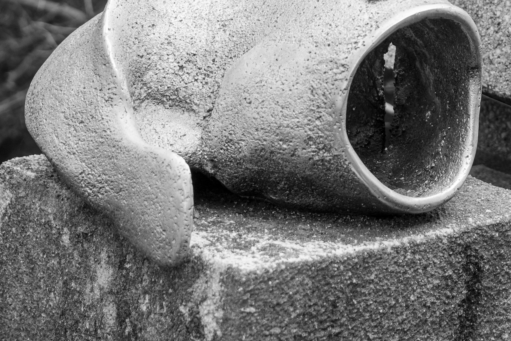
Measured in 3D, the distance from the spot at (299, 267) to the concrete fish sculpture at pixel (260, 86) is 5.6 inches.
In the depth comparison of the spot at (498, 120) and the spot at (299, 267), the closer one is the spot at (299, 267).
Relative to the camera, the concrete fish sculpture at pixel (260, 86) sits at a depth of 42.7 inches.
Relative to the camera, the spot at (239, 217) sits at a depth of 44.6 inches.
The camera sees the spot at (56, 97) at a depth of 45.0 inches.
